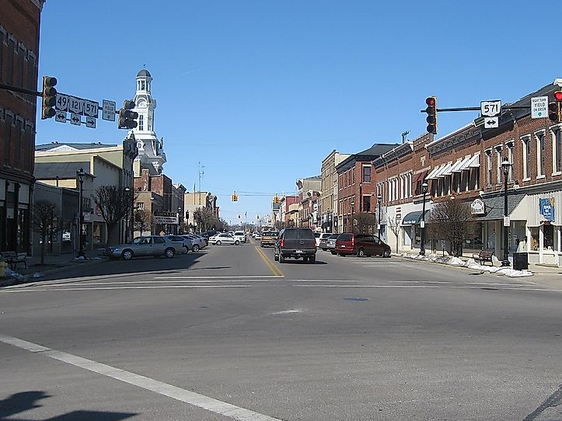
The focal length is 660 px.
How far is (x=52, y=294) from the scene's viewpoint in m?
19.8

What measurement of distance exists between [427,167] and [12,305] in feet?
143

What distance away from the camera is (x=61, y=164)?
199 ft

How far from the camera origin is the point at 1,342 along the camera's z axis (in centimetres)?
1105

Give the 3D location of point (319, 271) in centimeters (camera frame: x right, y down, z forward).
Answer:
(175, 280, 3011)

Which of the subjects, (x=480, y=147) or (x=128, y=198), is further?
(x=128, y=198)

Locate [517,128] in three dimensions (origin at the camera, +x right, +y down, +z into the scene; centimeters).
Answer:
(1359, -472, 3778)

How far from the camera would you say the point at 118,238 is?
6883 centimetres

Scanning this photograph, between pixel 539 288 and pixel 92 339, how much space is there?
17.7 meters

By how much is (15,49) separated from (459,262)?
2788 cm

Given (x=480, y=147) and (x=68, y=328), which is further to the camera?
(x=480, y=147)

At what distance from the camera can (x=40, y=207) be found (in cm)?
3586

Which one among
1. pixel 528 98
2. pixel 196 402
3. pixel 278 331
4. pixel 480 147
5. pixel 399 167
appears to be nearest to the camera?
pixel 196 402

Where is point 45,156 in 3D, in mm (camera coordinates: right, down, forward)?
(-22867, -5245, 63620)

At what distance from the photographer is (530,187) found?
35.8 m

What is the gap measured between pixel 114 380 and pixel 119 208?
43.3 metres

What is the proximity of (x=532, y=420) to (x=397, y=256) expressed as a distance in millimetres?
45461

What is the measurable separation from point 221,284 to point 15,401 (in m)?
15.5

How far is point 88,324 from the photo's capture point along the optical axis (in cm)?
1316

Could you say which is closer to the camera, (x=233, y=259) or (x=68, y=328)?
(x=68, y=328)

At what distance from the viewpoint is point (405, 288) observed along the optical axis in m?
22.1

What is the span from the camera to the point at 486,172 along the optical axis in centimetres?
4285

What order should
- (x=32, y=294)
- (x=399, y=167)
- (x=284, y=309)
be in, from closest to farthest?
(x=284, y=309), (x=32, y=294), (x=399, y=167)
